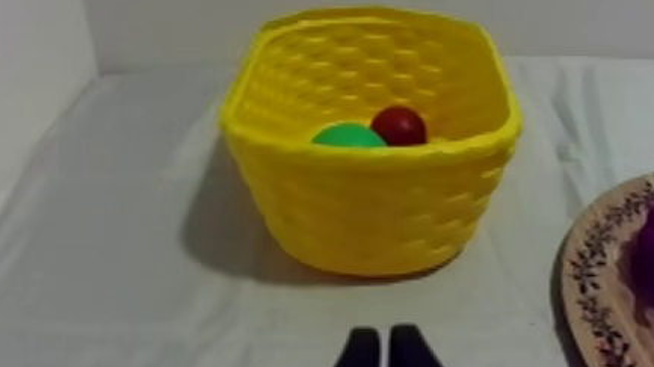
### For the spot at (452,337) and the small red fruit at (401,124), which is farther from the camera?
The small red fruit at (401,124)

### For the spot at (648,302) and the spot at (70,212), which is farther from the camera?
The spot at (70,212)

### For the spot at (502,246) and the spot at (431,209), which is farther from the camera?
The spot at (502,246)

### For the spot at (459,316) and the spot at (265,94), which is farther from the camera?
The spot at (265,94)

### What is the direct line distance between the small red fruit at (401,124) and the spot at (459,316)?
16.5 cm

